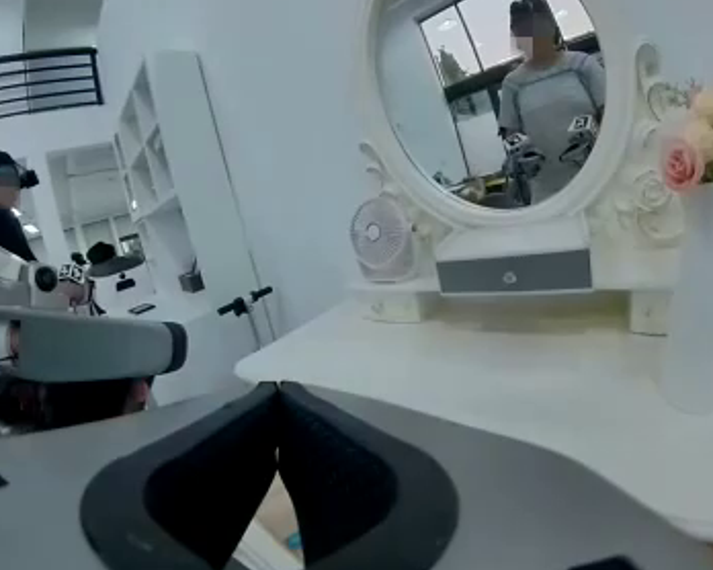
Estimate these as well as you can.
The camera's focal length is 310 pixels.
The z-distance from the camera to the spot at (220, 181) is 1166 mm.
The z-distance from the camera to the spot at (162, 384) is 1058 mm.
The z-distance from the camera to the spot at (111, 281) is 1920 mm.
